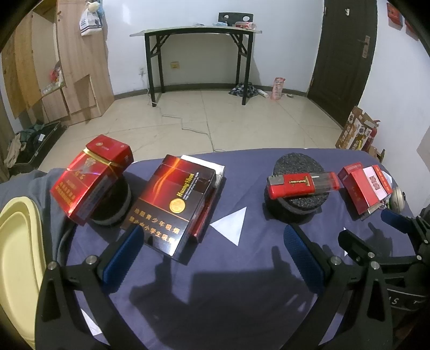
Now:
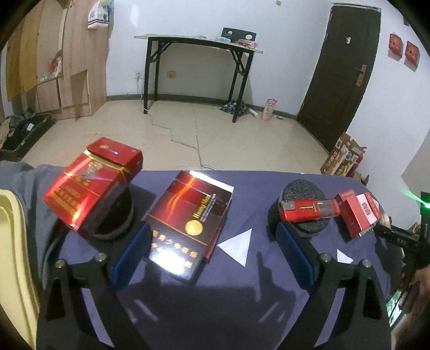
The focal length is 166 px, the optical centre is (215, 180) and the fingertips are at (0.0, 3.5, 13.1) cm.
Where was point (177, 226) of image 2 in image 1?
[162, 205]
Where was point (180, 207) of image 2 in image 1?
[165, 188]
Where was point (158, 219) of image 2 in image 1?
[145, 200]
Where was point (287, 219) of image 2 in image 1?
[274, 194]
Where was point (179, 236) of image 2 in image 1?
[164, 214]
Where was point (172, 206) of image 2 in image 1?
[158, 187]
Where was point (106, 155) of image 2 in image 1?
[99, 152]
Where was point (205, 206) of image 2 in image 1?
[188, 184]
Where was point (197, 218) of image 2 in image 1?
[180, 196]
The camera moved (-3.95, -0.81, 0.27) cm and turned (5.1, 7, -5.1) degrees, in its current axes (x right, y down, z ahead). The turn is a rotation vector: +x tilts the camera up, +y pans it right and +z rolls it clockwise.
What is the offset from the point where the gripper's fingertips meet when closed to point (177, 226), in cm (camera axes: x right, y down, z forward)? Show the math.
Match in image 1: (162, 205)
Lens distortion: small
Without the rotation = (162, 205) rotated by (-5.1, -7, 5.1) degrees = (135, 216)
Disparity in x = 135 - 177 = -42 px
Pixels from centre = 135 - 215 = -80 px
Depth = (focal length * move right - pixels from centre * move ahead) / disparity = (166 * (-3.95) - (-80) * 0.27) / (-42) = (-655.7 - (-21.6)) / (-42) = -634.1 / (-42) = 15.1 cm
Right of the camera ≈ -3.6 cm
Down from the camera ≈ 4.3 cm
From the fingertips = (right, down, depth) - fingertips = (-3.6, 4.3, 15.1) - (0.0, 3.5, 13.1) = (-3.6, 0.8, 2.0) cm
Would closing now pinch that exact spot? no
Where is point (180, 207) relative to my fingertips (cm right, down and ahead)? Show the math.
Match in image 1: (165, 188)
Lens distortion: small
Without the rotation = (165, 188) rotated by (-5.1, -7, 5.1) degrees = (140, 198)
Disparity in x = 140 - 180 = -40 px
Pixels from centre = 140 - 215 = -75 px
Depth = (focal length * move right - pixels from centre * move ahead) / disparity = (166 * (-3.95) - (-75) * 0.27) / (-40) = (-655.7 - (-20.25)) / (-40) = -635.45 / (-40) = 15.9 cm
Right of the camera = (x - centre x) * depth / focal length = (180 - 215) * 15.9 / 166 = -3.4 cm
Down from the camera = (y - centre y) * depth / focal length = (207 - 180) * 15.9 / 166 = 2.6 cm
From the fingertips = (right, down, depth) - fingertips = (-3.4, 2.6, 15.9) - (0.0, 3.5, 13.1) = (-3.4, -0.9, 2.8) cm
Would closing now pinch that exact spot? no
